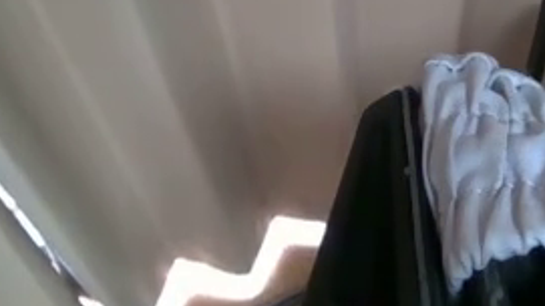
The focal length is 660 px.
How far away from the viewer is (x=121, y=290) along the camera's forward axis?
96.3 centimetres

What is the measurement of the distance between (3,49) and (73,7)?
7.5 centimetres

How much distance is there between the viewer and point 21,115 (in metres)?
0.703

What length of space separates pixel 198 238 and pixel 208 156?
0.178 metres

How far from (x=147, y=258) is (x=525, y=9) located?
664 millimetres

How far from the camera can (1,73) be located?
0.663 metres

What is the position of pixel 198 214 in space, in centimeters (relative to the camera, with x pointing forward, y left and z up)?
(93.0, 9.9, -8.2)

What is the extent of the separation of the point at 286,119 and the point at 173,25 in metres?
0.232

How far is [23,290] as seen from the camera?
88.2 cm

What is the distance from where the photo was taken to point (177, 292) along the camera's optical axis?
1064mm

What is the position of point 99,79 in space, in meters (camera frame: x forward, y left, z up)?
(0.729, 0.179, 0.079)

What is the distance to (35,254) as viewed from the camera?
0.839 m

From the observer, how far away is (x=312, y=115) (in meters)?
0.879

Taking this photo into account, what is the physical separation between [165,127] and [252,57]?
12.9 centimetres

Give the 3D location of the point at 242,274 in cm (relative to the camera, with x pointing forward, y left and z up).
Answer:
(106.4, 4.5, -19.1)

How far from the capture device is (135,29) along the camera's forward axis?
2.188ft

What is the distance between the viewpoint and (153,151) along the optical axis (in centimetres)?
82.1
